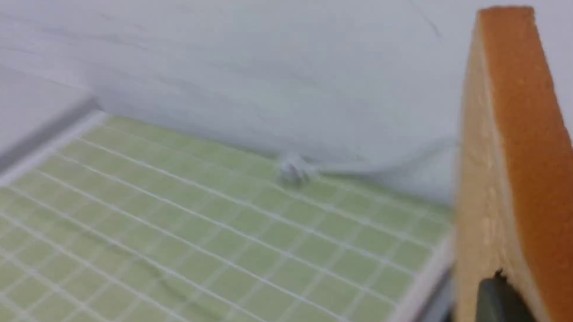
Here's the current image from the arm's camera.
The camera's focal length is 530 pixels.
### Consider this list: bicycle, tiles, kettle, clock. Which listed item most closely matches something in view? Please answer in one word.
Tiles

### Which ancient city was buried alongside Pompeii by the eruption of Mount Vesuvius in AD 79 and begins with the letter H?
Herculaneum

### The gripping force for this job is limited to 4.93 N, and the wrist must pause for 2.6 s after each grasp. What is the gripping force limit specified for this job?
The gripping force limit is 4.93 N.

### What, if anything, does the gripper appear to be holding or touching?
The dark gripper tip appears to be touching a tan object with a brown edge.

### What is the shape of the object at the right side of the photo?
It is a tall, thin slab.

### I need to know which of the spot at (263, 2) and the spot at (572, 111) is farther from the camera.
the spot at (263, 2)

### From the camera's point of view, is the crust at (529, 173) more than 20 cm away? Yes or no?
no

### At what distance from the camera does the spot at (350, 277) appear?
~51.8 cm

